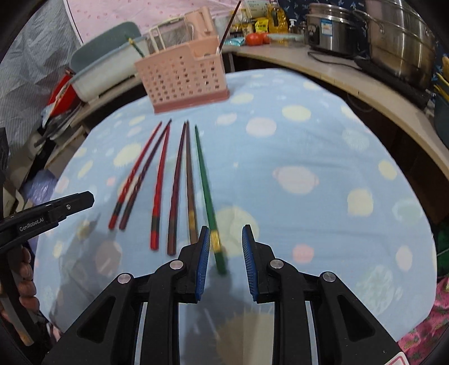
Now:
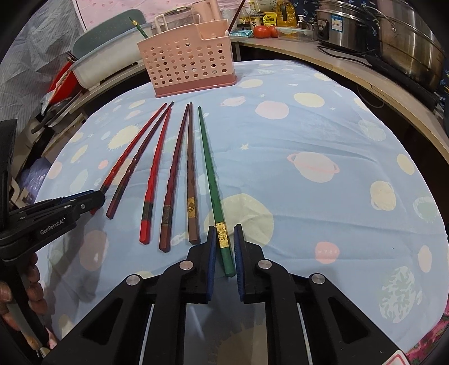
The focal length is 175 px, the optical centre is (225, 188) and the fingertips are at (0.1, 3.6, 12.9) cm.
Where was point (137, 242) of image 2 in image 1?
[148, 250]
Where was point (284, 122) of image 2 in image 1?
[271, 139]
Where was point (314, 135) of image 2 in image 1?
[298, 150]
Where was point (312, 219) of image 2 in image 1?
[292, 227]
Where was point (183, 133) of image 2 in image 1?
[182, 152]
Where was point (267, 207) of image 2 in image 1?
[254, 218]
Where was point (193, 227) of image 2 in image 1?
[194, 236]
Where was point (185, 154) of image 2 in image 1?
[185, 172]
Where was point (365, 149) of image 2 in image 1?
[346, 159]
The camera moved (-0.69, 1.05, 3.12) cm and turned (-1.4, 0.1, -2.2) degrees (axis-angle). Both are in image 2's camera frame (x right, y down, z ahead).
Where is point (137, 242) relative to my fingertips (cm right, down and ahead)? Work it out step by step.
In image 1: (148, 250)
Lens distortion: too large to triangulate
Depth by eye ≈ 13.5 cm
Right of the camera ≈ -7.8 cm
Down from the camera ≈ 4.7 cm
From the fingertips = (right, down, depth) − fingertips = (-7.8, 4.7, 13.5) − (0.1, 3.6, 12.9) = (-7.9, 1.1, 0.6) cm
Between the fingers? no
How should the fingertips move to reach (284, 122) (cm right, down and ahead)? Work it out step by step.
In image 1: (271, 139)
Lens distortion: too large to triangulate
Depth by eye ≈ 20.2 cm
Right of the camera ≈ 7.4 cm
Down from the camera ≈ -8.5 cm
From the fingertips = (right, down, depth) − fingertips = (7.4, -8.5, 20.2) − (0.1, 3.6, 12.9) = (7.3, -12.1, 7.3) cm
Between the fingers? no
